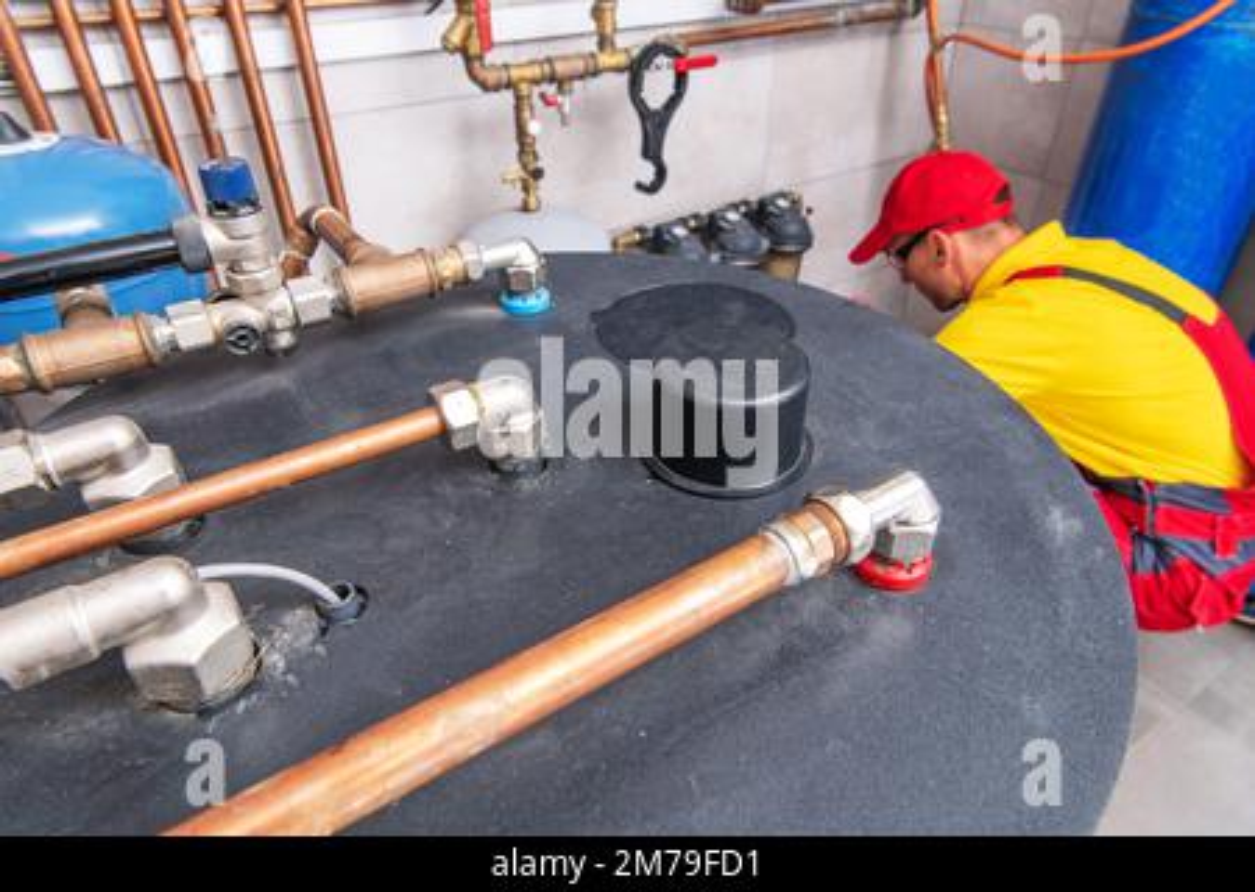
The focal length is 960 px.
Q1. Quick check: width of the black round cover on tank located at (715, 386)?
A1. 13.7 centimetres

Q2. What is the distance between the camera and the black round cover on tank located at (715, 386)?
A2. 67.0 centimetres

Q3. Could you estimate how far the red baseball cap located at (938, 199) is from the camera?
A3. 134.4 centimetres

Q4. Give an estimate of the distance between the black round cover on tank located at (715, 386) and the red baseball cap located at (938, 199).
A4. 83.0 centimetres

